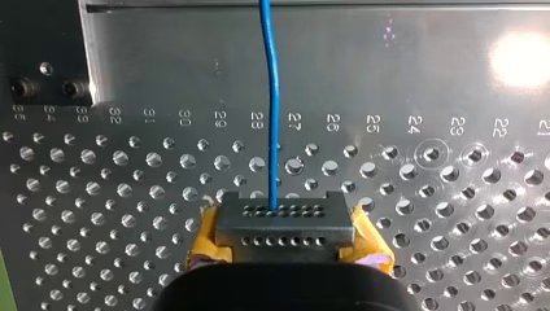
Of the spot at pixel (251, 103) and the spot at pixel (11, 172), the camera is closer to the spot at pixel (251, 103).
In terms of distance to the camera, between the spot at pixel (55, 288) and the spot at pixel (71, 112) the larger belongs to the spot at pixel (55, 288).
In camera coordinates, the spot at pixel (182, 71) has a depth of 8.1 inches.
The spot at pixel (310, 26) is at a depth of 7.4 inches.
The real-world distance between the spot at pixel (71, 112) and the spot at pixel (11, 172) is approximately 2.5 inches.
From the lens, the spot at pixel (485, 112) is about 7.4 inches away.
